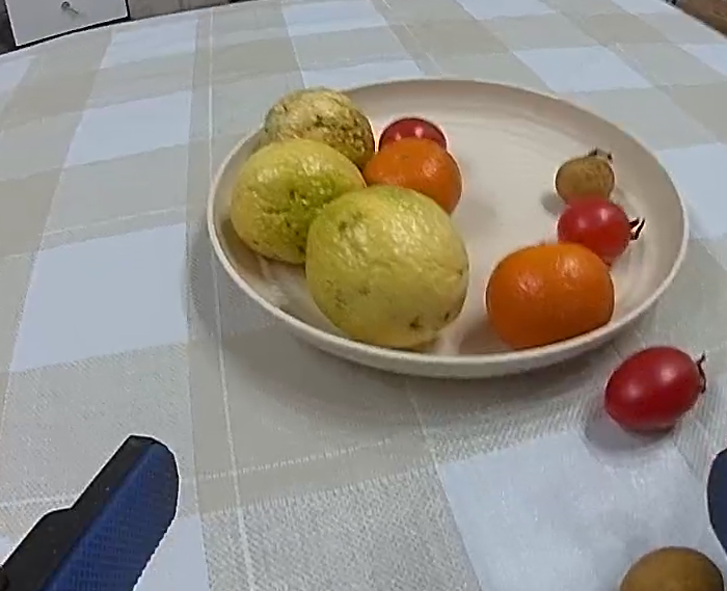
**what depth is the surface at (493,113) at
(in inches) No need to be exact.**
about 13 in

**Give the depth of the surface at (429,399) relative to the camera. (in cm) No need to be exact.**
about 22 cm

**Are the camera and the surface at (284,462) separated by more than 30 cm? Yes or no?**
no

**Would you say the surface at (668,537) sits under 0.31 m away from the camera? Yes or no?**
yes

